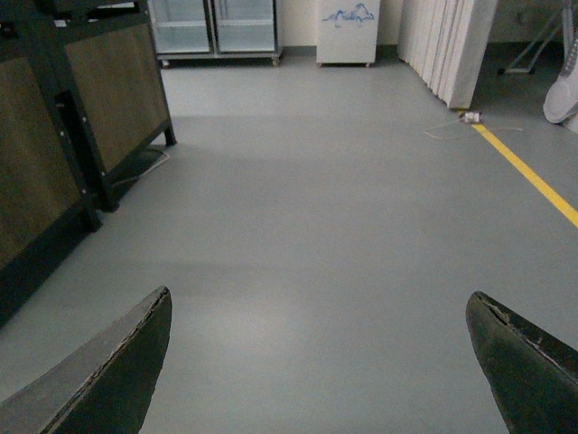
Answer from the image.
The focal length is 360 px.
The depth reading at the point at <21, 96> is 96.0 cm.
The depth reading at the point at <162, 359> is 9.2 cm.
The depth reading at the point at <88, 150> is 119.4 cm.
